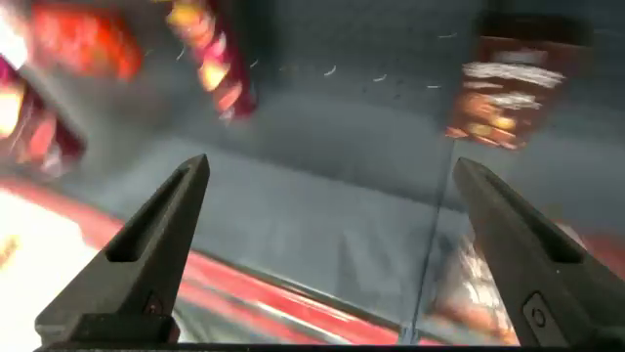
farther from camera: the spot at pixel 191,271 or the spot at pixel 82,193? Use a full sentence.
Between the spot at pixel 82,193 and the spot at pixel 191,271, the one that lies farther from the camera is the spot at pixel 82,193.
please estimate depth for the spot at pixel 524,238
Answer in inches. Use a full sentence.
The spot at pixel 524,238 has a depth from the camera of 3.3 inches.
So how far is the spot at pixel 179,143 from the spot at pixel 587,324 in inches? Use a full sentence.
The distance separating the spot at pixel 179,143 and the spot at pixel 587,324 is roughly 19.6 inches.
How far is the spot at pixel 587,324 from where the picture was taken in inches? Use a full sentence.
Seen from the camera, the spot at pixel 587,324 lies at a depth of 2.5 inches.
